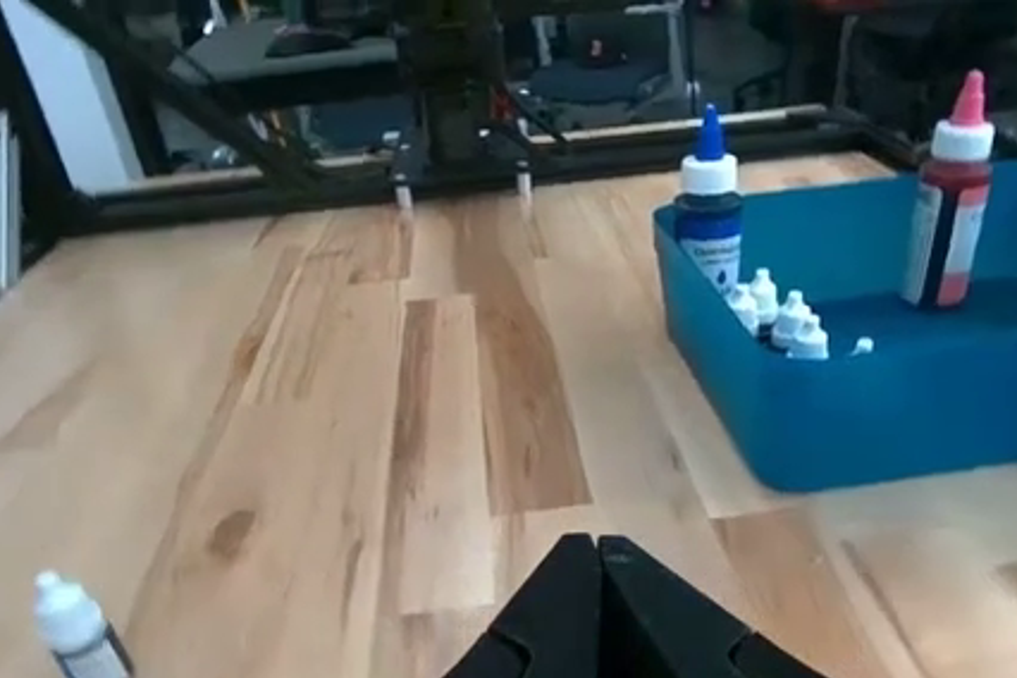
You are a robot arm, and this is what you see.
**What's the actual width across the white cap located at (68, 612)? Give it in cm. Leave out the unit.**
2.5

**So how far away from us is the white cap located at (68, 612) in this picture? Give it in cm. Leave out the unit.**
24.5

**Please give distance of the blue bin located at (996, 383) from the white cap located at (68, 612). Give it in cm. Leave out the unit.**
33.6

**Estimate how far from the lens the blue bin is. Give it in cm. Leave out the unit.**
29.1

